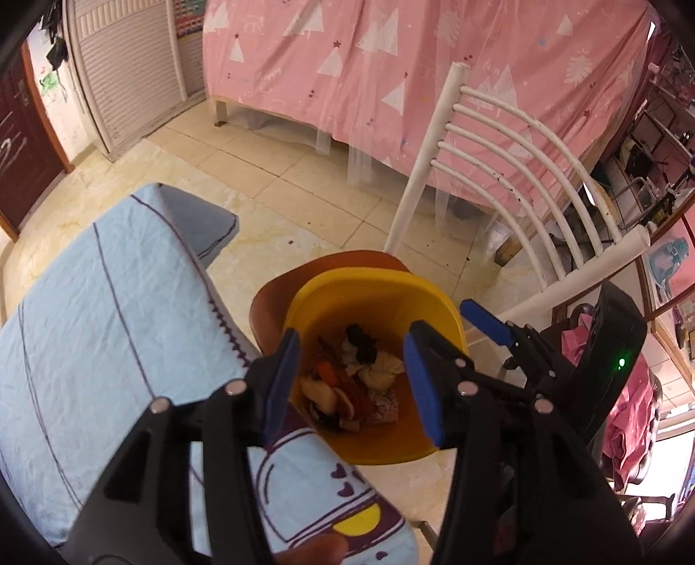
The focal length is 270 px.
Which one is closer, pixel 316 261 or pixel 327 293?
pixel 327 293

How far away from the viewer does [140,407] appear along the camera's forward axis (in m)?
0.124

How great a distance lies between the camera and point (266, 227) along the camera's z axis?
112.4cm

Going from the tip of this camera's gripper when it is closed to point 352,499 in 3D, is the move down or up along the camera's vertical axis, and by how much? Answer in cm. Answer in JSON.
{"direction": "down", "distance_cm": 10.3}

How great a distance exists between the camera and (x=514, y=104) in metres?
0.743

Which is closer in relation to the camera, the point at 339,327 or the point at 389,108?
the point at 339,327

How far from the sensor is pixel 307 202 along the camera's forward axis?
121.9cm

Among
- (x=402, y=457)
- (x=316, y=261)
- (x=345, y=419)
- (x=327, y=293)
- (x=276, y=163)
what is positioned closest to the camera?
(x=402, y=457)

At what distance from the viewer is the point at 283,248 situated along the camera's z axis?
1089mm

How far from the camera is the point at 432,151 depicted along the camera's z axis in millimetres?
401

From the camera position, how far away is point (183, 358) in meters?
0.149

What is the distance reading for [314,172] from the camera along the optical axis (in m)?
1.319

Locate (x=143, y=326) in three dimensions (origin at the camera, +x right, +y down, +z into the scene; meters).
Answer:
(-0.156, 0.039, 0.153)

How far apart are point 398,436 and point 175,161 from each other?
1.756 m

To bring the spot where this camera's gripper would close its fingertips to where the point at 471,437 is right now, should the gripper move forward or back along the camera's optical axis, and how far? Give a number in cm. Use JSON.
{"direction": "back", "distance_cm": 7.6}

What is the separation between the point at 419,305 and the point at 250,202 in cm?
108.2

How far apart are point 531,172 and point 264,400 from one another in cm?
39.7

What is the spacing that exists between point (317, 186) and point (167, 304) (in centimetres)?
120.1

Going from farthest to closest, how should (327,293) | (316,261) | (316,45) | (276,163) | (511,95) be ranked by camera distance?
(276,163) > (316,45) > (511,95) > (316,261) > (327,293)

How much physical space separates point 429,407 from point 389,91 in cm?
111.4

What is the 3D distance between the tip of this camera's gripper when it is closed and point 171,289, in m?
0.144

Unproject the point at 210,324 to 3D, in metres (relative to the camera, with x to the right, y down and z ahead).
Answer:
(-0.097, 0.034, 0.164)

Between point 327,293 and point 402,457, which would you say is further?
point 327,293

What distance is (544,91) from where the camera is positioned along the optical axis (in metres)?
0.621

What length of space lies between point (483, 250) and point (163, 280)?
1.330 metres

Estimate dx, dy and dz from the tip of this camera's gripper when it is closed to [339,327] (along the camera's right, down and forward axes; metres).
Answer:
(-0.020, 0.050, 0.299)

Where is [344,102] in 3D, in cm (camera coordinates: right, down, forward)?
(-3.3, -74.0, 98.2)
